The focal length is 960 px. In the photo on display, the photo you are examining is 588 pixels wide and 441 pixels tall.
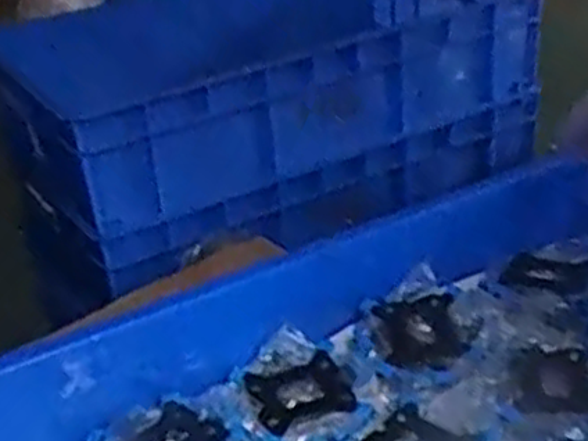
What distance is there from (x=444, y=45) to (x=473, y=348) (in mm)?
589

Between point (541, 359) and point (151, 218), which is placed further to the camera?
point (151, 218)

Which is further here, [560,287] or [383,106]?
[383,106]

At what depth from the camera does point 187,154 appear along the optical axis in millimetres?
1105

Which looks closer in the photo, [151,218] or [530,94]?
[151,218]

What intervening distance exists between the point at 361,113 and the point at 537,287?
442mm

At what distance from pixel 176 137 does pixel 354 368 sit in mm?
430

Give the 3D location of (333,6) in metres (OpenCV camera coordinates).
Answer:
(0.065, -0.350, 1.568)

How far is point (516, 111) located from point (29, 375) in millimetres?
856

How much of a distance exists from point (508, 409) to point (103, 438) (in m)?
0.31

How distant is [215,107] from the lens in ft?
3.63

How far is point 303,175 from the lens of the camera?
120.8 cm

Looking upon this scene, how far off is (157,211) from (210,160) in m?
0.09

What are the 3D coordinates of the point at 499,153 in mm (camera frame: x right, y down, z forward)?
(293, -96, 1355)

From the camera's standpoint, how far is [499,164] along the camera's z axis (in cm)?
136.0

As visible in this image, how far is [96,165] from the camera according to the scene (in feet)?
3.50

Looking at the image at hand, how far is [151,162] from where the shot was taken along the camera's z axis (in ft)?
3.58

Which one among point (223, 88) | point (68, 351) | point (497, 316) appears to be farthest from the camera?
point (223, 88)

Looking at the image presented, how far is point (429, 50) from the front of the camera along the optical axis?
1.25 meters

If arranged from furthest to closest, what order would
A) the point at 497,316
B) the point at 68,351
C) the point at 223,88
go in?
1. the point at 223,88
2. the point at 497,316
3. the point at 68,351

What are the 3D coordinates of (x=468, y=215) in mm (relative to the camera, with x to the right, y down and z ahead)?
(175, -5, 955)

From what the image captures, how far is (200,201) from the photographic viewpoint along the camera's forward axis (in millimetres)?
1121

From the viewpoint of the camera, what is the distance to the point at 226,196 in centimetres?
113.6
